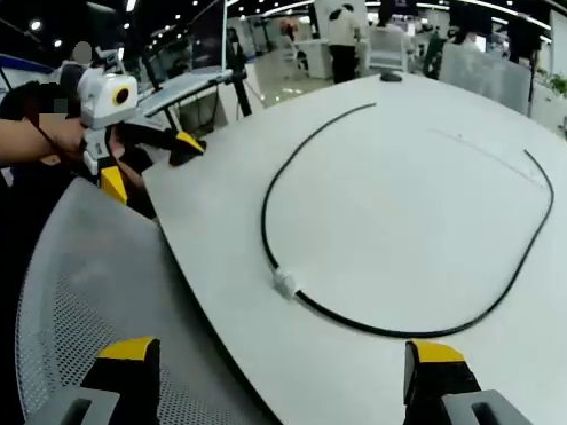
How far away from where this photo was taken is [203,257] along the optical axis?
29.7 centimetres

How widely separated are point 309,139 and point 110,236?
40.2 cm

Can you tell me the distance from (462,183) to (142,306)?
0.480 m

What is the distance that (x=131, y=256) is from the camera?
267mm

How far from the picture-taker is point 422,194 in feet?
1.027

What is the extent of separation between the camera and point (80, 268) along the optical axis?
183 millimetres

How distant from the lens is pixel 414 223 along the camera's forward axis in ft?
0.909

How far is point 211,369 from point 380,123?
562 millimetres

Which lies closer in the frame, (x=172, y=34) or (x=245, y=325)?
(x=245, y=325)

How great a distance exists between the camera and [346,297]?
225 mm

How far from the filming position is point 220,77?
0.558 meters

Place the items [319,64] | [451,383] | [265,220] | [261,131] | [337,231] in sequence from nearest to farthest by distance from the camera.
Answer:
[451,383], [337,231], [265,220], [261,131], [319,64]

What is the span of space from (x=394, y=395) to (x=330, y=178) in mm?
309

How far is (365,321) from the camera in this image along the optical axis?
0.202 m

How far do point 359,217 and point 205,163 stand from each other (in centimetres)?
34.2

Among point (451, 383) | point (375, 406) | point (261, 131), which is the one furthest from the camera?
point (261, 131)

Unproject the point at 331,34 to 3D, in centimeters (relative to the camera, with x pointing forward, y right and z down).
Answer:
(259.6, 67.6, -241.8)

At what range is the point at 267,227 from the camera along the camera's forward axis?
12.50 inches

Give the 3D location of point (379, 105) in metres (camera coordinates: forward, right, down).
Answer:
(0.591, 0.268, -0.298)

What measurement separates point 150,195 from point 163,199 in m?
0.051

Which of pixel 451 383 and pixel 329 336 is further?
pixel 329 336

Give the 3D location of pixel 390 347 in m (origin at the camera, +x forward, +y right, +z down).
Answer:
(0.177, 0.097, 0.119)

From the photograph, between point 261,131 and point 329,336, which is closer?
point 329,336
